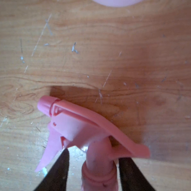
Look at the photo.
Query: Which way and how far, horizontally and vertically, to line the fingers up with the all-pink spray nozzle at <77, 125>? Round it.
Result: Left 1 cm / up 3 cm
